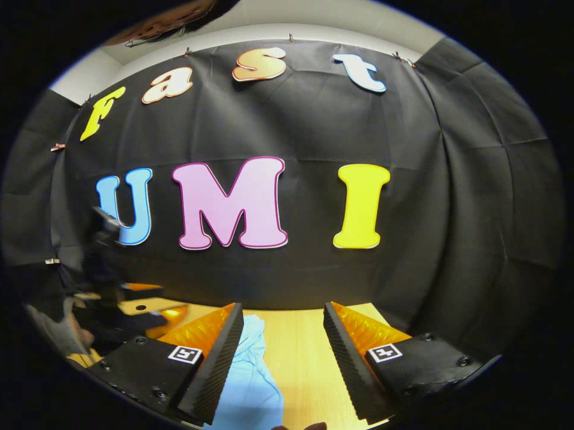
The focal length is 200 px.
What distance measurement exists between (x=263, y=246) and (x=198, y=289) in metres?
0.328

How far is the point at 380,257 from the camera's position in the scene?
593mm

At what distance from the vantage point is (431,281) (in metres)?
0.601

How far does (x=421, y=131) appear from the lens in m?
0.513

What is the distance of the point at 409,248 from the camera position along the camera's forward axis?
1.907ft

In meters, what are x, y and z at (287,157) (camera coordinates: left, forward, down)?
(-0.002, 0.507, -0.179)

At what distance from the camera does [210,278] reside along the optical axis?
583 mm

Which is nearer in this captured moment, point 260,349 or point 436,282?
point 260,349

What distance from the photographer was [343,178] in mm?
521

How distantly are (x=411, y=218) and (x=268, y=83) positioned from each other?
0.693m

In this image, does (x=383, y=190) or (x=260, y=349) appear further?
(x=383, y=190)

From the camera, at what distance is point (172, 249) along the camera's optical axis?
0.541 metres

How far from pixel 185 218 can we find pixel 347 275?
570 mm

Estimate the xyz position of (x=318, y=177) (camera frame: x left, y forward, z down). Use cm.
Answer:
(-8.8, 52.1, -12.0)

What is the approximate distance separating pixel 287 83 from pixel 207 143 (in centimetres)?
33.9

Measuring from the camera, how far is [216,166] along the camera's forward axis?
1.636ft
